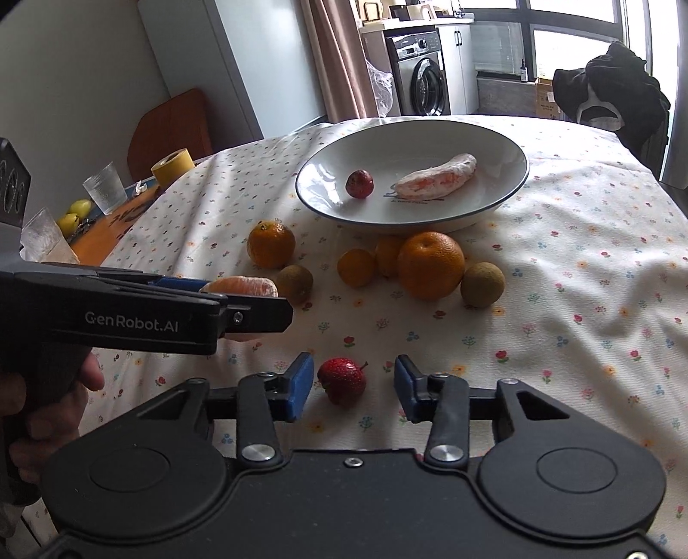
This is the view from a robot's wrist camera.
Measured across, the red fruit at (359, 183) comes to 1.0 inches.
For the white plate at (392, 150) versus the yellow tape roll at (170, 167), the deeper object is the yellow tape roll.
From where the picture was taken, the red fruit at (359, 183) is about 11.0 inches away.
